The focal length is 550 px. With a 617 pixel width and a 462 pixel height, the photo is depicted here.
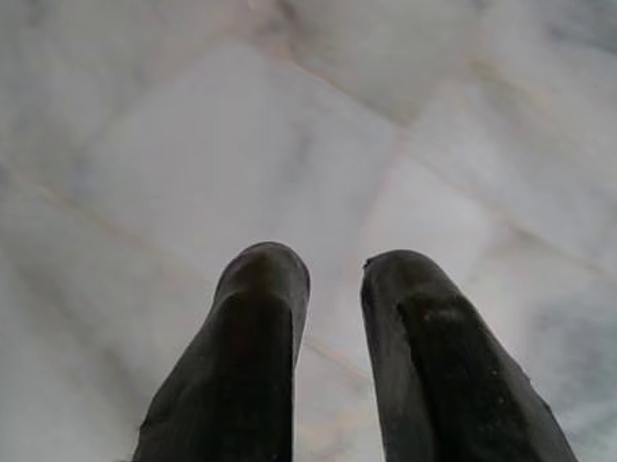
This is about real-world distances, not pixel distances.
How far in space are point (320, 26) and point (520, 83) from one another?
26.0 cm

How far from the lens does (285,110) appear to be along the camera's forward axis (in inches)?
26.10

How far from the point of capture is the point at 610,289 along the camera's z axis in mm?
665

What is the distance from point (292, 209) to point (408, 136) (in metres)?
0.169

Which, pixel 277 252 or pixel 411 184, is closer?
pixel 277 252

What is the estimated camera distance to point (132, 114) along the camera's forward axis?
64.9 cm

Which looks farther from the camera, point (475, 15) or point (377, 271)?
point (475, 15)

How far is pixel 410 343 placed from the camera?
69mm

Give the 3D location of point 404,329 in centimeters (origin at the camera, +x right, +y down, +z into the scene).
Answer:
(1.2, 1.3, 7.1)

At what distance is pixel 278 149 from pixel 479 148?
245 mm

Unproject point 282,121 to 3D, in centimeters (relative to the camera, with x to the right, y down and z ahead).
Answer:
(-3.2, -13.2, 66.0)

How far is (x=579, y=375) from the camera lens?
65.0 cm

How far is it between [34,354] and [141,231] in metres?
0.183

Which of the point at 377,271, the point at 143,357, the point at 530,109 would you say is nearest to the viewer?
the point at 377,271

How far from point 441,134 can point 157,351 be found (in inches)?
16.63

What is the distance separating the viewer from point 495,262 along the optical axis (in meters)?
0.657

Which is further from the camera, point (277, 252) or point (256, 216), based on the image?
point (256, 216)

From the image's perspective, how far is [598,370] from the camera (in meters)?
0.652

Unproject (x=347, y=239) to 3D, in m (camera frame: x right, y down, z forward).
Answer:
(0.045, 0.010, 0.646)

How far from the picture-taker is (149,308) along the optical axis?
617 millimetres

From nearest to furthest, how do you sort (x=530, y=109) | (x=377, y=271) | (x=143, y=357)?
(x=377, y=271) → (x=143, y=357) → (x=530, y=109)

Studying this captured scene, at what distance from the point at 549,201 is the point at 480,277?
12.9cm

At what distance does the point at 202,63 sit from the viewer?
0.665 metres
